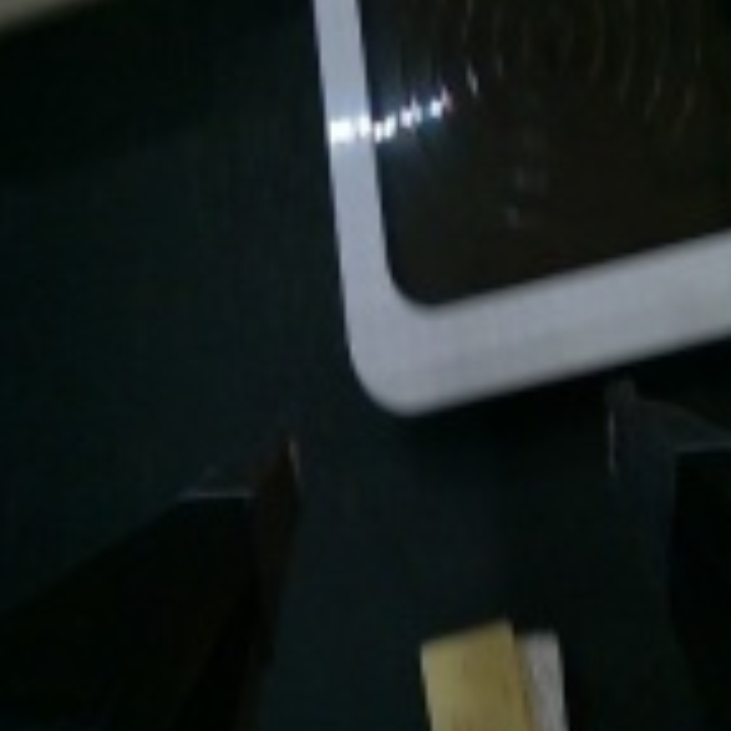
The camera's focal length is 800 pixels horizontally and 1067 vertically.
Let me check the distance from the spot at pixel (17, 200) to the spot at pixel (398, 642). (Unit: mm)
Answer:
178
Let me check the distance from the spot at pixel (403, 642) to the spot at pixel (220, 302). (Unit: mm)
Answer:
101
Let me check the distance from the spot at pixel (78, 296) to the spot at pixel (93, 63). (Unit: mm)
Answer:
65
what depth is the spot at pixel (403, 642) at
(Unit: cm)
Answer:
24
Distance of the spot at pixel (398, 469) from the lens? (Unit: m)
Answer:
0.25
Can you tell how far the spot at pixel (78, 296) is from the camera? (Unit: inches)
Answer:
11
